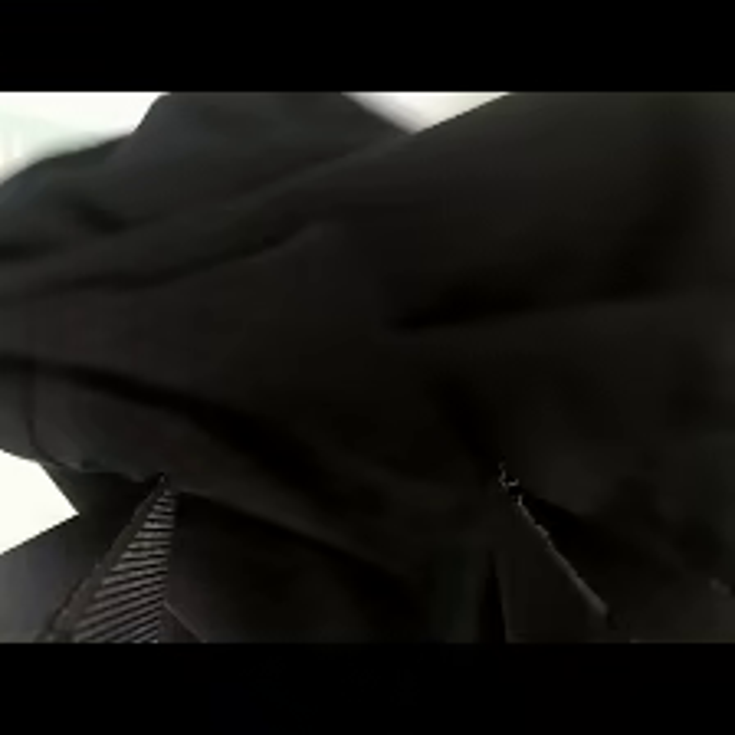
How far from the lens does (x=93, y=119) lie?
277mm
